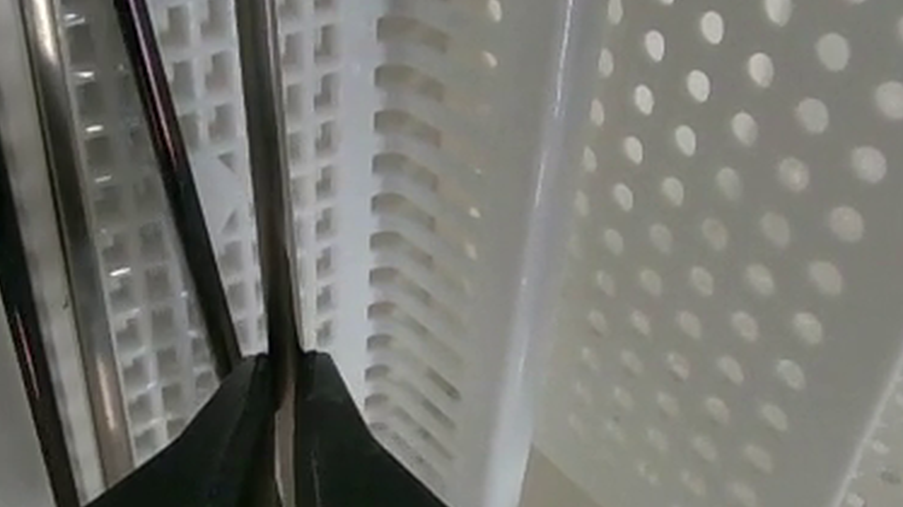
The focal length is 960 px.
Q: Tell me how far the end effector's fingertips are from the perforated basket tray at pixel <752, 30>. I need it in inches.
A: 3.3 inches
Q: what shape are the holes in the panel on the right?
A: round to oval
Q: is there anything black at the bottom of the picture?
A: yes, there are dark gripper-like parts at the bottom.
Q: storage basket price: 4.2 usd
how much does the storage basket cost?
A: 4.2 usd
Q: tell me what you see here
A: a close-up of white plastic panels full of openings, with shiny metal rods on the left and dark gripper-like parts at the bottom.
